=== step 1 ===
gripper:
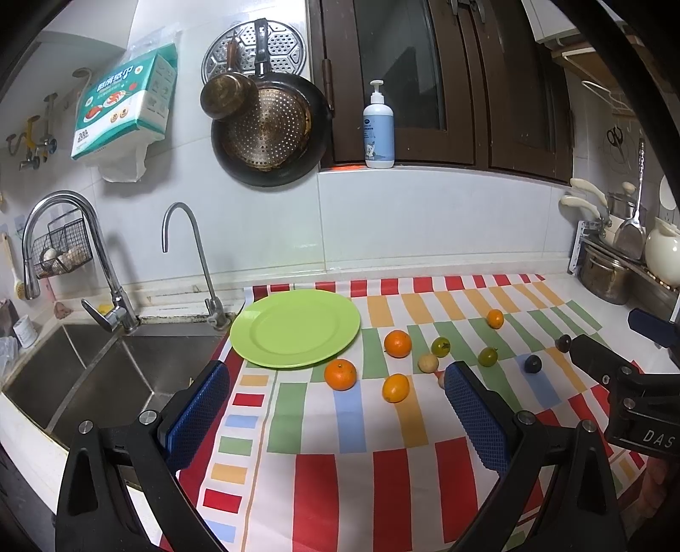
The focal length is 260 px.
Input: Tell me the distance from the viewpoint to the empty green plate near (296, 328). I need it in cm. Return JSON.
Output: {"result_cm": 43.6}
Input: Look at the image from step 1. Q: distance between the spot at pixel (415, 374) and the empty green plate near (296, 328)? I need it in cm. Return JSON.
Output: {"result_cm": 21.2}
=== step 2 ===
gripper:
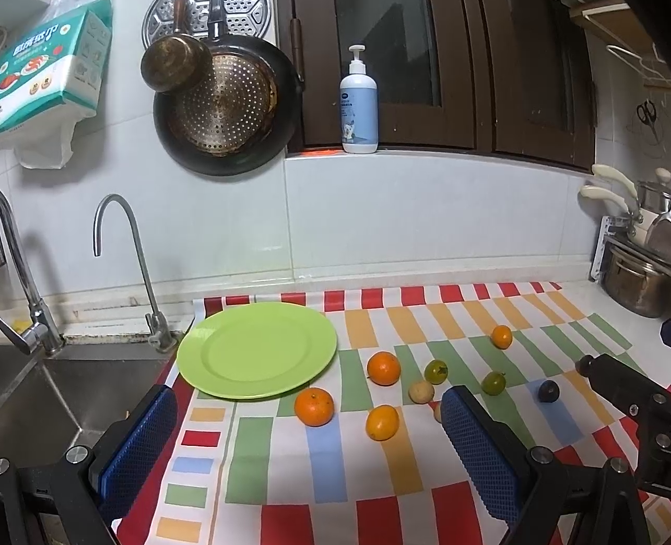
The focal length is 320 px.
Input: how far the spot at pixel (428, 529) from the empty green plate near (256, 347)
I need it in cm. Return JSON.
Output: {"result_cm": 31.9}
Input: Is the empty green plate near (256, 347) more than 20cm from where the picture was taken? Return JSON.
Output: {"result": true}
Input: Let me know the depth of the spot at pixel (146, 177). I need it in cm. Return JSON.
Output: {"result_cm": 44.3}
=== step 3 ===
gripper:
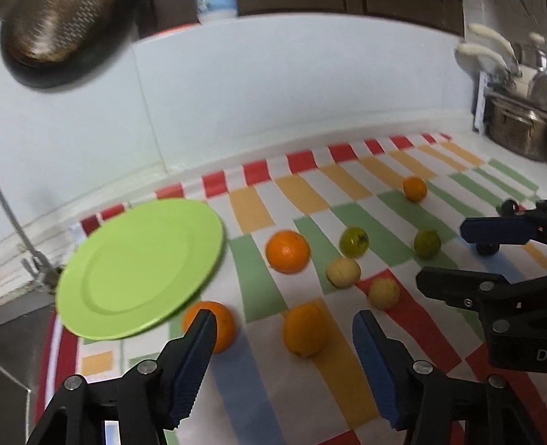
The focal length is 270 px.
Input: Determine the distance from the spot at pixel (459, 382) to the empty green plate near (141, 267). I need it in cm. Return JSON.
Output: {"result_cm": 30.0}
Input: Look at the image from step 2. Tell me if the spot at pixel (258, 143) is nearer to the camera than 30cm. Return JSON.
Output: {"result": false}
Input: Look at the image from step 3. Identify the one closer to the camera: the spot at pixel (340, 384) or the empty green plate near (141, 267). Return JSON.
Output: {"result": "spot at pixel (340, 384)"}
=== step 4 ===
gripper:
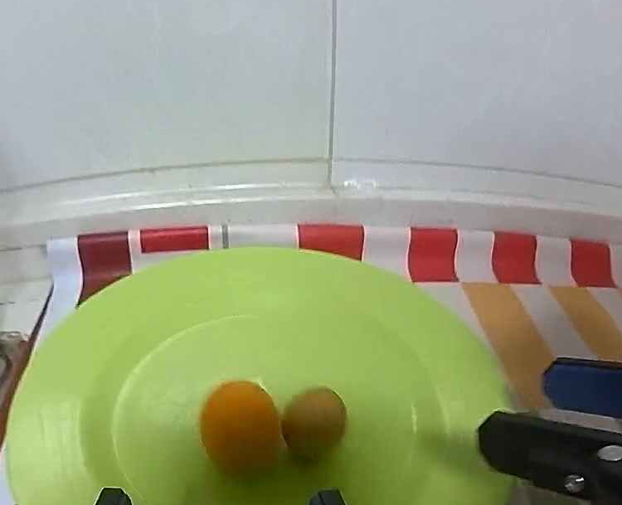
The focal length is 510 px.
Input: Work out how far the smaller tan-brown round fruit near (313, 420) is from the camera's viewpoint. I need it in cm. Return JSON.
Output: {"result_cm": 18.5}
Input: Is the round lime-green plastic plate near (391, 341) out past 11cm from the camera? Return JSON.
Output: {"result": true}
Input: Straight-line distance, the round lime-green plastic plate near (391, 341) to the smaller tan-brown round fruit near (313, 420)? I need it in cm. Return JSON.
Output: {"result_cm": 7.9}
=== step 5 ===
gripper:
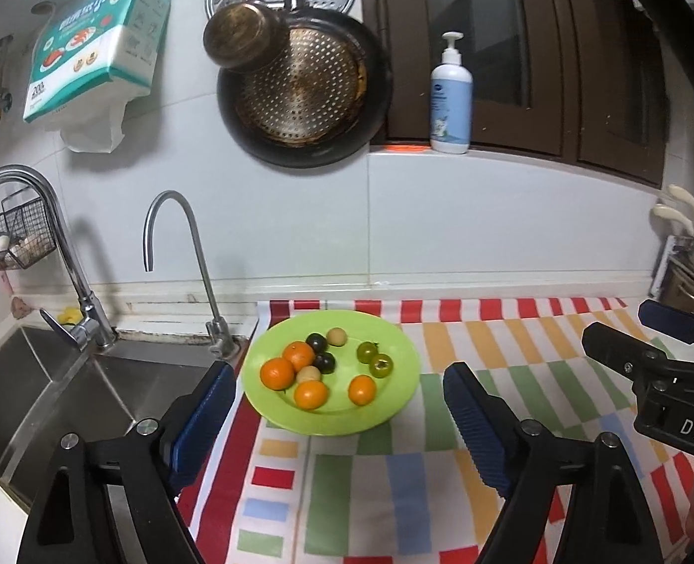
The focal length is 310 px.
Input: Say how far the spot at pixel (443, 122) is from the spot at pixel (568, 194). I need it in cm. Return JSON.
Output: {"result_cm": 25.0}
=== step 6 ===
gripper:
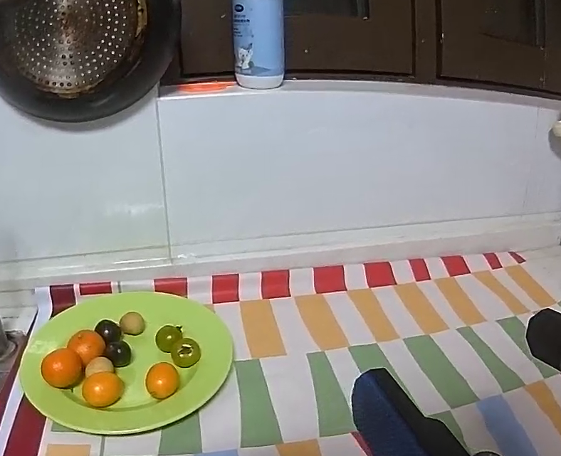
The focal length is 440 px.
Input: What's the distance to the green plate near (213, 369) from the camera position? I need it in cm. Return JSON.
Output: {"result_cm": 40.1}
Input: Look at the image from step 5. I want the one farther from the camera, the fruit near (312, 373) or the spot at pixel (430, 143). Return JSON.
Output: {"result": "spot at pixel (430, 143)"}
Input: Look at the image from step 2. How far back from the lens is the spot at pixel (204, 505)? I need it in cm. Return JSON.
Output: {"result_cm": 20.7}
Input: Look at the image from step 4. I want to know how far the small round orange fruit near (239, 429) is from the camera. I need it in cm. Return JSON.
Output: {"result_cm": 17.3}
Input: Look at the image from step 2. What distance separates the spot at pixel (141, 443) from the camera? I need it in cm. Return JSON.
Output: {"result_cm": 6.9}
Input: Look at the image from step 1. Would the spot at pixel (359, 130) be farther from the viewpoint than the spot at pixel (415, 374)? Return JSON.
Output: {"result": true}
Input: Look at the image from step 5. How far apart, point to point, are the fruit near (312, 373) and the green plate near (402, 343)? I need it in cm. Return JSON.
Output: {"result_cm": 12.7}
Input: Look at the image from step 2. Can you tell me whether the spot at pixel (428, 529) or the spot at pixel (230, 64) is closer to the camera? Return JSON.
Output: {"result": "spot at pixel (428, 529)"}
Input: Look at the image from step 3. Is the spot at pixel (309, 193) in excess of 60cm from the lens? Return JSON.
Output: {"result": false}
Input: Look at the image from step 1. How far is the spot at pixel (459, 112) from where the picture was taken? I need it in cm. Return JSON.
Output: {"result_cm": 45.1}
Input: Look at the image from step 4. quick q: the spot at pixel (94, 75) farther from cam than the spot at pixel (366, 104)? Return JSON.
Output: {"result": false}
